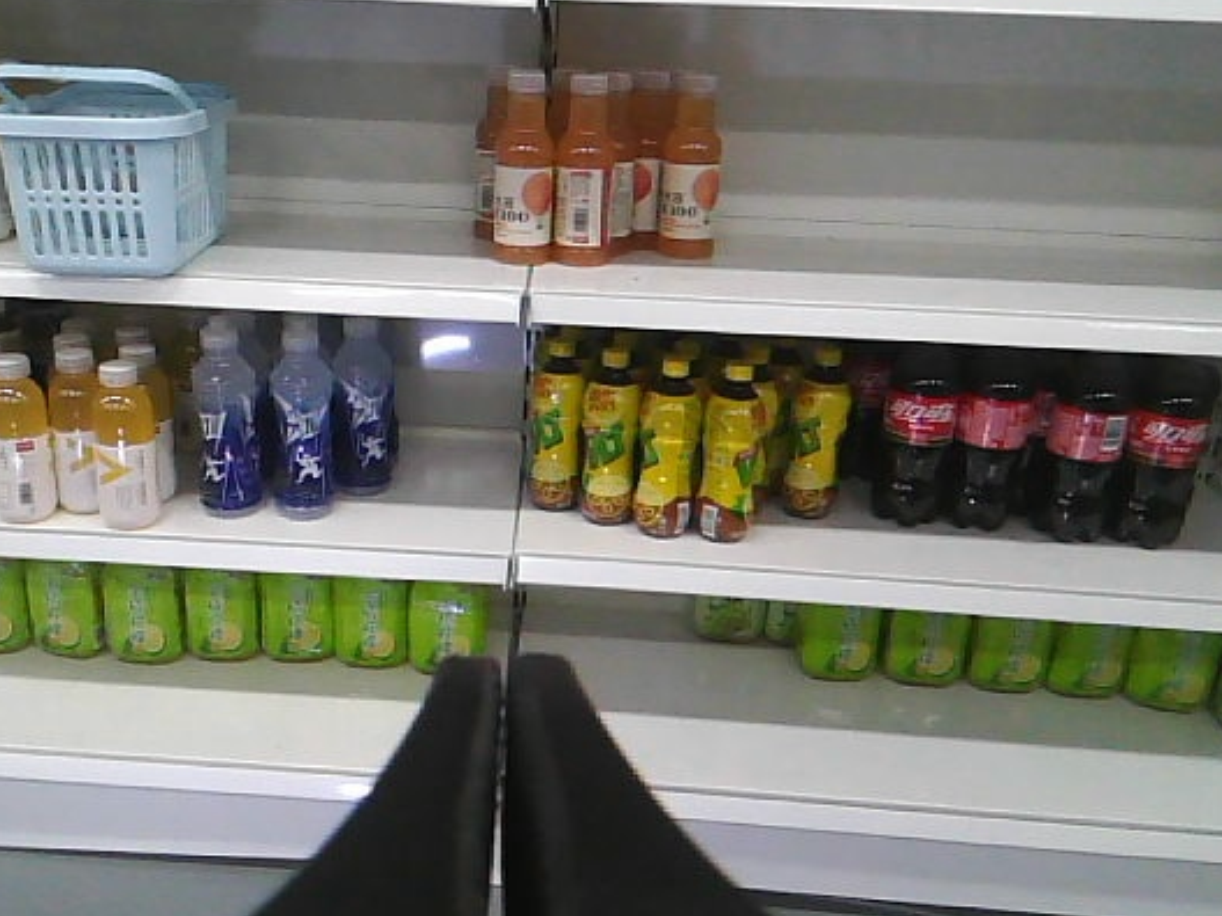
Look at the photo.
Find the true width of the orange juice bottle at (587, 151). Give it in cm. 6cm
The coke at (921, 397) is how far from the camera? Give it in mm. Roughly 1288mm from the viewpoint.
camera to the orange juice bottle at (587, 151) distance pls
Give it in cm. That's 120cm.
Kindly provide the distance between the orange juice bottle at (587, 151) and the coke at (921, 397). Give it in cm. Estimated: 46cm.
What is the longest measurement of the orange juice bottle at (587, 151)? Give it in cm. Around 20cm long.
